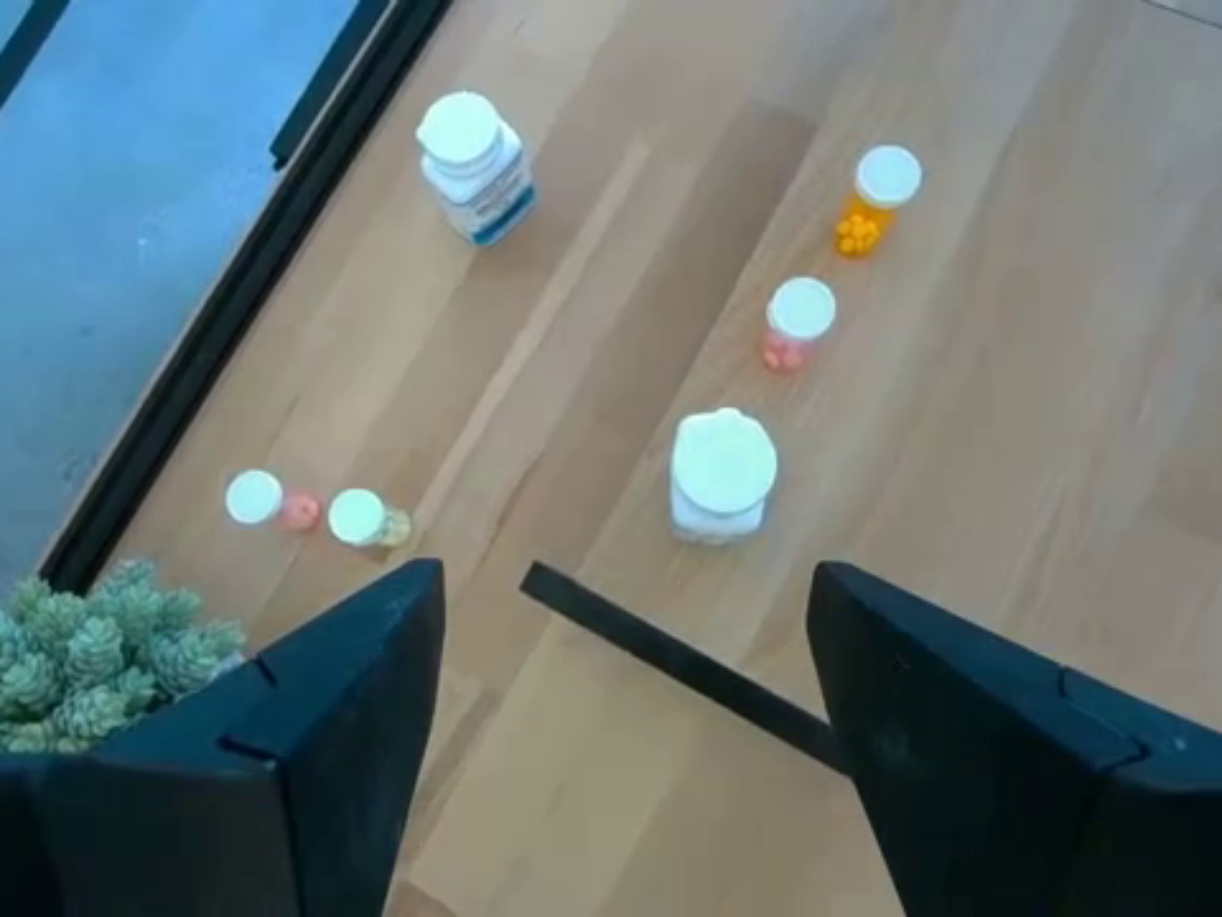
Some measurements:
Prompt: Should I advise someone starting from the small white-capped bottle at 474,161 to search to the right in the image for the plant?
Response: no

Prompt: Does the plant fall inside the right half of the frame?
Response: no

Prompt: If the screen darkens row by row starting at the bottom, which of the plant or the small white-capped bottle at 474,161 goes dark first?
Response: the plant

